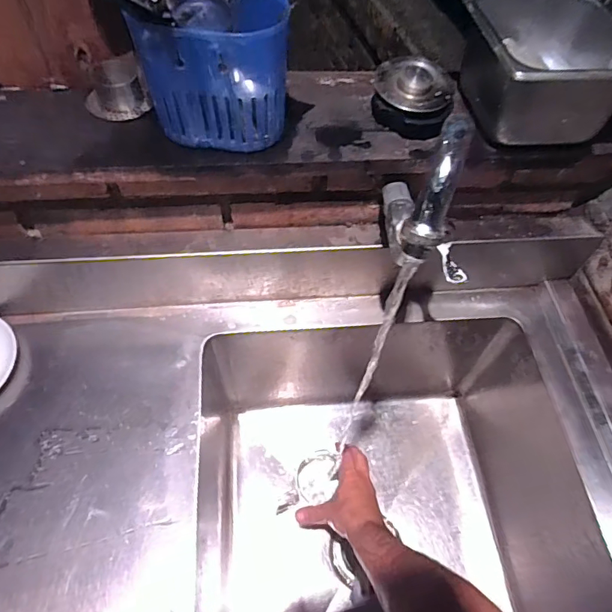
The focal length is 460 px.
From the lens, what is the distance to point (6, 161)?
45.4cm

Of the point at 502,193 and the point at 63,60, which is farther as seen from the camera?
the point at 502,193

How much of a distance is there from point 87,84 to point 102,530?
481 millimetres

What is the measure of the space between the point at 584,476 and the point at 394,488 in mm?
350

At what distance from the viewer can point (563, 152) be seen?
516 mm

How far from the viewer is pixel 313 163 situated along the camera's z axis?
1.563 feet

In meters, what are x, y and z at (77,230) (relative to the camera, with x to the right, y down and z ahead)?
(-0.272, -0.091, 0.564)

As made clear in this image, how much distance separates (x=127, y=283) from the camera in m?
0.603

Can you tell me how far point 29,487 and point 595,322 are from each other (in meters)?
0.745

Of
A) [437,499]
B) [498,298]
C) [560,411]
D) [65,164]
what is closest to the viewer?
[65,164]

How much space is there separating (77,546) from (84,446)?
0.347ft

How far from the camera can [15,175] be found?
460mm

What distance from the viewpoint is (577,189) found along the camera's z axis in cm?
57.4

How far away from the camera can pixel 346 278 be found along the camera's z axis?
2.064 ft

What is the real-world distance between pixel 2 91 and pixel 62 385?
34.1cm

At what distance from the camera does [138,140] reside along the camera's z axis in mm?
494

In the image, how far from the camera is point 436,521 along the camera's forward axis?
0.793 m

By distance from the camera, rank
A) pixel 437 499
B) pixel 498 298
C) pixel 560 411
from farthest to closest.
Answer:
pixel 437 499
pixel 498 298
pixel 560 411

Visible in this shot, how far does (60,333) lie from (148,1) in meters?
0.431

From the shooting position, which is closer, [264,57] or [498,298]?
[264,57]

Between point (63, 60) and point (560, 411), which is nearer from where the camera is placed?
point (63, 60)

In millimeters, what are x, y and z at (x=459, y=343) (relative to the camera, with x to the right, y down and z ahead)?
(252, 60, 741)

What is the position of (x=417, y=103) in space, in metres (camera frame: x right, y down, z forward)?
(0.118, -0.214, 0.477)
